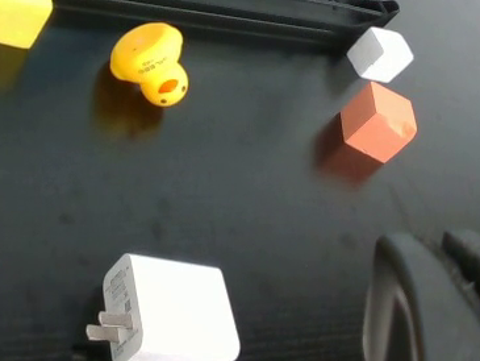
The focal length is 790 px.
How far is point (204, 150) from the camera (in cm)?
49.2
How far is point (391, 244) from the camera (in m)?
0.106
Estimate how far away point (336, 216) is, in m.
0.510
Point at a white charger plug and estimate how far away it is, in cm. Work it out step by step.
Position in the image: (171, 318)
Opposite edges: (104, 308), (236, 327)
Size in pixels = √((236 - 104)² + (327 - 308)²) = 133 px
True size ≈ 6.0 cm
Depth = focal length · true size / size in pixels = 790 · 6.0 / 133 = 35.6 cm
